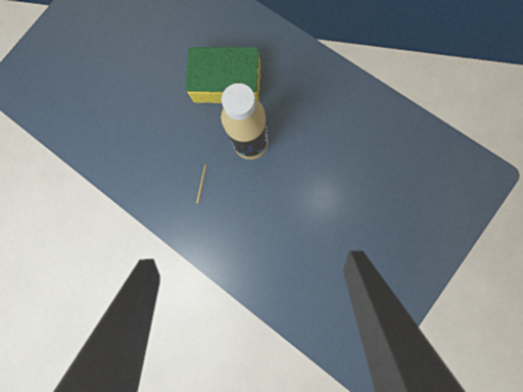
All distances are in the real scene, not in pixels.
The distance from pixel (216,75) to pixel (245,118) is 12.9 cm.
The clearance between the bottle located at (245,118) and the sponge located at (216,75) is 3.3 cm.
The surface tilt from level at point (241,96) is 0 deg.
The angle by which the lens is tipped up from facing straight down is 8 deg.
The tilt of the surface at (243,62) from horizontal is 0 deg.
